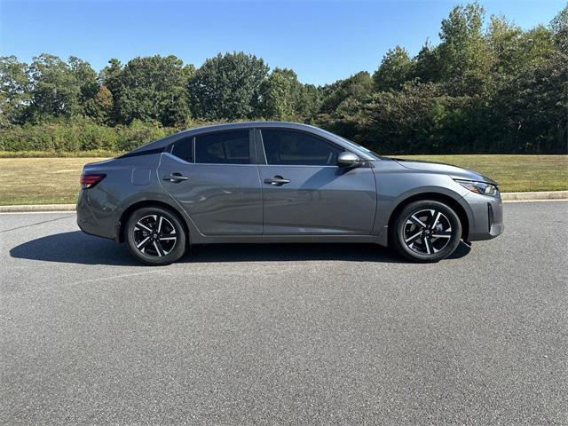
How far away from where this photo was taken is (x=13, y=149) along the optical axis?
126 ft

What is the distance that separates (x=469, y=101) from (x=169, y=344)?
3701cm

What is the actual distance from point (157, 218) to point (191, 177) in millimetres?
650

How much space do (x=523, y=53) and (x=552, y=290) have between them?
4303cm

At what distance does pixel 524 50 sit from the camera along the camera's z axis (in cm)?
3922

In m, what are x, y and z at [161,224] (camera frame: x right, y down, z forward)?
(-1.46, 0.14, 5.07)

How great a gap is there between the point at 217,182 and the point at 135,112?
75.8m

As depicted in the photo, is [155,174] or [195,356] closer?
[195,356]

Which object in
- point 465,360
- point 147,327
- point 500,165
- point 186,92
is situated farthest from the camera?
point 186,92

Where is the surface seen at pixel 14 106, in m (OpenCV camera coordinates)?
(-44.16, -17.39, 69.88)

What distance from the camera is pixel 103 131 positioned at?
41062mm

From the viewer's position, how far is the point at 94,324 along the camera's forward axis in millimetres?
3572

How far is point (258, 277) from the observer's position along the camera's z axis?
4641 millimetres

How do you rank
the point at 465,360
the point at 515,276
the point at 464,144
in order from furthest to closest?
the point at 464,144
the point at 515,276
the point at 465,360

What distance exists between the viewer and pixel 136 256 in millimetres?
5102

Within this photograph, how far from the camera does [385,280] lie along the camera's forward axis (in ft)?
14.6

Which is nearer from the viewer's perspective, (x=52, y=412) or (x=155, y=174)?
(x=52, y=412)

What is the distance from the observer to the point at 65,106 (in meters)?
78.2

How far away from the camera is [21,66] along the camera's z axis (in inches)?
3103

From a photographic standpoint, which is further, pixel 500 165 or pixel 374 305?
pixel 500 165

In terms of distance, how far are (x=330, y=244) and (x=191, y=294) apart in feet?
7.65

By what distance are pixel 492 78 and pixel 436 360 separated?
40.6 m

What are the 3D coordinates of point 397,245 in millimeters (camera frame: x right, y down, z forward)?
(1318, 377, 4965)
